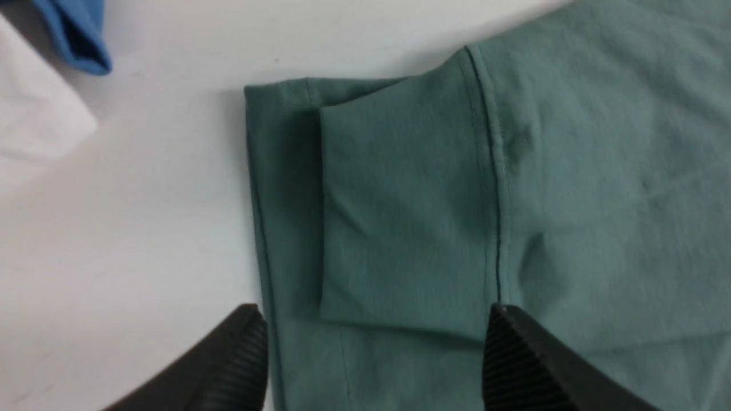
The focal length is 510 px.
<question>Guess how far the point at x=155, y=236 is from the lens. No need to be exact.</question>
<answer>Roughly 17 centimeters.</answer>
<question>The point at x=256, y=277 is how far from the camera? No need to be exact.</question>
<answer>Roughly 17 centimeters.</answer>
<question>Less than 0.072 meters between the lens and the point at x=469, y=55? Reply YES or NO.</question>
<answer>NO.</answer>
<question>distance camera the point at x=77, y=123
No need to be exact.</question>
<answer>Roughly 16 centimeters.</answer>
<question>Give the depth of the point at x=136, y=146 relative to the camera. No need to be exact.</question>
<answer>Roughly 18 centimeters.</answer>
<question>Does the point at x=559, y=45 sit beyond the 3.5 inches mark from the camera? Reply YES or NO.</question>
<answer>YES.</answer>
